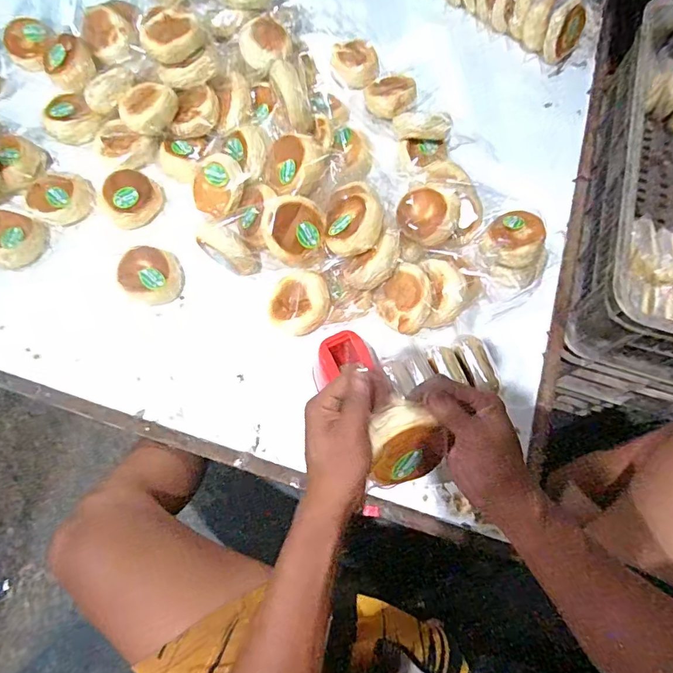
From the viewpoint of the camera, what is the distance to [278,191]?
673 millimetres

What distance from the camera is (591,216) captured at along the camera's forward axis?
737mm

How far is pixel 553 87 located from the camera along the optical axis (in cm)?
86.2

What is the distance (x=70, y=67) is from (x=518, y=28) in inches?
32.46

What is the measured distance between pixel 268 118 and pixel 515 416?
24.11 inches

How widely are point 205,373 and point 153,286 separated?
0.146 meters

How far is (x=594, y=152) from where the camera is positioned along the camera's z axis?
797mm

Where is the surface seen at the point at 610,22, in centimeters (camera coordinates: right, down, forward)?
(55.8, -64.0, 93.6)

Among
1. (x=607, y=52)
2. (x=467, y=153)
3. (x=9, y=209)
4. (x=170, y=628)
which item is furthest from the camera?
(x=607, y=52)

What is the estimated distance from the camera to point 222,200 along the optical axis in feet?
2.247

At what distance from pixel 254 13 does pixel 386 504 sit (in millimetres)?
839

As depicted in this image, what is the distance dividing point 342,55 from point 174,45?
11.56 inches

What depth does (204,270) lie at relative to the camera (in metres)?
0.700

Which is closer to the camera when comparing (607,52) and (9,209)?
(9,209)

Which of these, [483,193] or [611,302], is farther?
[483,193]

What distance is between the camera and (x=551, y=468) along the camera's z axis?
24.28 inches

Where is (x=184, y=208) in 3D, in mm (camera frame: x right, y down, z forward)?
(-248, -206, 726)

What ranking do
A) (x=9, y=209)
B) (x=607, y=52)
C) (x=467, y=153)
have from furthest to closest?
(x=607, y=52), (x=467, y=153), (x=9, y=209)

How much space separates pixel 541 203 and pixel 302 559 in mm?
674

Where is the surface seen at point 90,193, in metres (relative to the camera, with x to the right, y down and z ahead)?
(-0.393, -0.226, 0.714)

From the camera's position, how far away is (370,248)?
604 mm

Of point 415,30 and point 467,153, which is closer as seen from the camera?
point 467,153

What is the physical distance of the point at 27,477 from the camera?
81.7 centimetres
